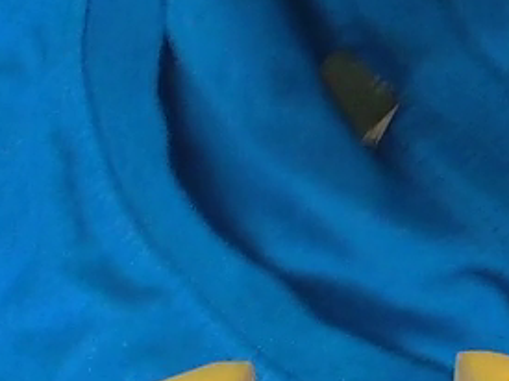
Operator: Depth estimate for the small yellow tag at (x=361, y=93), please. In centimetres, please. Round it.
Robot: I'd estimate 15 centimeters.
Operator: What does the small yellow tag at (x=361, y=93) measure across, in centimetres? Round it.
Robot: It's about 1 centimeter across.
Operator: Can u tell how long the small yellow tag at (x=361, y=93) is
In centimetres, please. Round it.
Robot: Looks like 2 centimeters.
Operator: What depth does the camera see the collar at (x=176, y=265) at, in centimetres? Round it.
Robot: Approximately 17 centimeters.
